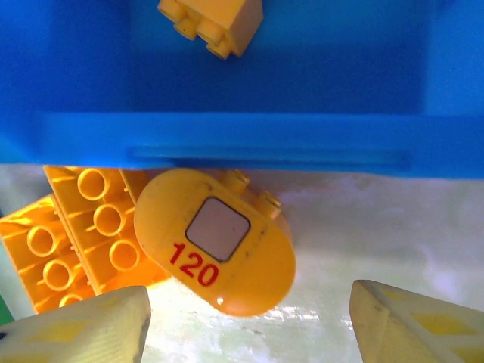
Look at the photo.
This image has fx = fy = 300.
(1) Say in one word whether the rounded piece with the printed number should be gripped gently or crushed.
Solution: Gently
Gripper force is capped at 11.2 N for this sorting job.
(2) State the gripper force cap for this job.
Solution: 11.2 N
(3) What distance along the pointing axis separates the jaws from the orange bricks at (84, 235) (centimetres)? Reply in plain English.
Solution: 3.3 cm ahead.
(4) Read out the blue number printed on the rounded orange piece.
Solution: The number printed on the rounded orange piece is red, not blue, and it reads 120.
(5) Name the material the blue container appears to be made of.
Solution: Smooth, hard plastic
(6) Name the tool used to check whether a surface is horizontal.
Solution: A spirit level
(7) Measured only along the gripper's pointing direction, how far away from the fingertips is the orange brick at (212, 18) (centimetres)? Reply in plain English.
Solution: 4.1 cm forward.
